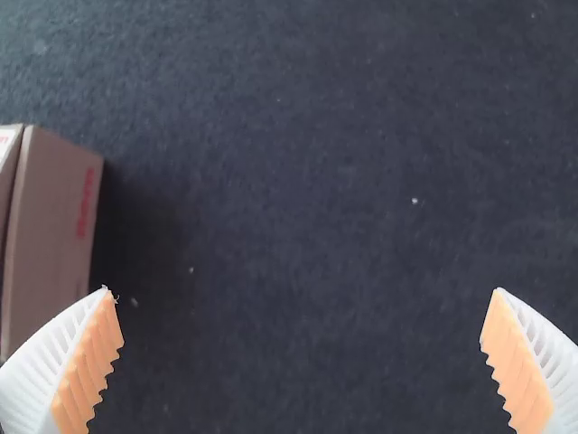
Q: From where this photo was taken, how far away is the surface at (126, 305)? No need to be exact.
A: 12 in
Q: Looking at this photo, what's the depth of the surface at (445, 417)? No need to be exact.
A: 10 in
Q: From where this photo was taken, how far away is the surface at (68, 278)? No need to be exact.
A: 11 in
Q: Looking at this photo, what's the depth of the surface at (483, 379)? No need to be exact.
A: 10 in
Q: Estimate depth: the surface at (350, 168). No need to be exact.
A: 11 in
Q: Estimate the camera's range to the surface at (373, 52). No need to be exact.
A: 12 in
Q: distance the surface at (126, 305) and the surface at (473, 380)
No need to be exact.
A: 9 in
